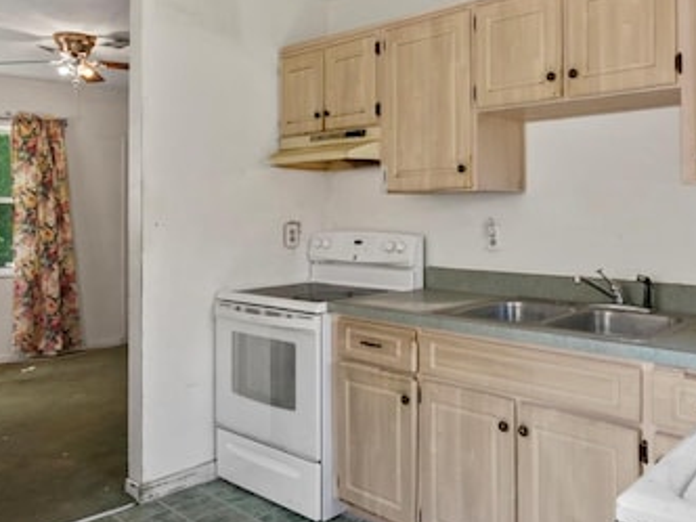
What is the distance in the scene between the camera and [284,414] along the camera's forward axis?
117 inches

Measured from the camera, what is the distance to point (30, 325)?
617 cm

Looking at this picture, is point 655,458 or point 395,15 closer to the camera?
point 655,458

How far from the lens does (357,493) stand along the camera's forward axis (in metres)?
2.77

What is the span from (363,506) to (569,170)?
5.28 feet

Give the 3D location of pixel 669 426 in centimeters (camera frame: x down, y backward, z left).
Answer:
(47, -177, -91)

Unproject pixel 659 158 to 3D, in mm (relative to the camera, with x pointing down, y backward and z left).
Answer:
(-387, -2285, -1185)

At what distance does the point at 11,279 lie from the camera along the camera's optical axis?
626 centimetres

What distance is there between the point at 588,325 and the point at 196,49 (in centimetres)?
225

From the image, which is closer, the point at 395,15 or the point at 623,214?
the point at 623,214

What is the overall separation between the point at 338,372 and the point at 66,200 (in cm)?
433

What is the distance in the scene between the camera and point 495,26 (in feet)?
7.93

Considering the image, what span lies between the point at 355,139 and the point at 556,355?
4.85ft

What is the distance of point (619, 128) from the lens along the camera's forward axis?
2.40 metres

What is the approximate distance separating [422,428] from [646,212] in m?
1.19

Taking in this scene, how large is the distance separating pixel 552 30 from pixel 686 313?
45.6 inches

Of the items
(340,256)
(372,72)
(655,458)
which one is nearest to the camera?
(655,458)

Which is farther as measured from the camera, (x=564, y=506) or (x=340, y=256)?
(x=340, y=256)

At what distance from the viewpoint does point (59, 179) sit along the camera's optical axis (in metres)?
6.22

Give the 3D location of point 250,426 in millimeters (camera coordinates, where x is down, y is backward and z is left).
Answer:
(742, -3171, 420)

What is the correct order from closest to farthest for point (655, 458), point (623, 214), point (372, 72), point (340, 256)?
point (655, 458) < point (623, 214) < point (372, 72) < point (340, 256)

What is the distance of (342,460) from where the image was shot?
111 inches

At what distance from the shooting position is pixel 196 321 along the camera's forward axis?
3332mm
